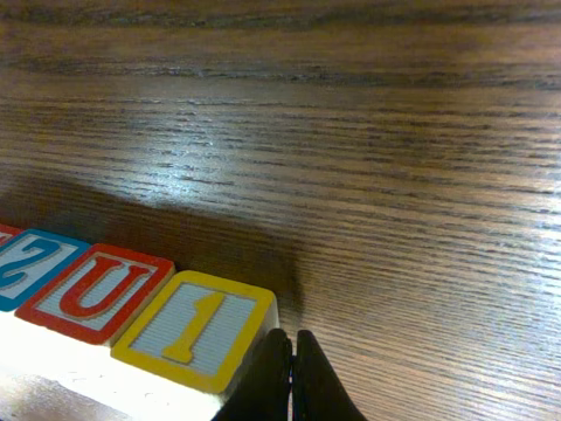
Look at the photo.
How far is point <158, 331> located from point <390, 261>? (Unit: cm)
That's roughly 5.5 cm.

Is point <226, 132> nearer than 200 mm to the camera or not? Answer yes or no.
yes

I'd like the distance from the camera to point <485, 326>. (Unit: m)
0.079 m, roughly.

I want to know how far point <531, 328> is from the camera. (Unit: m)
0.074 m or so.

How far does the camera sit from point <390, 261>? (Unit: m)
Depth: 0.079 m.

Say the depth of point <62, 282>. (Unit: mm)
Roughly 103 mm.

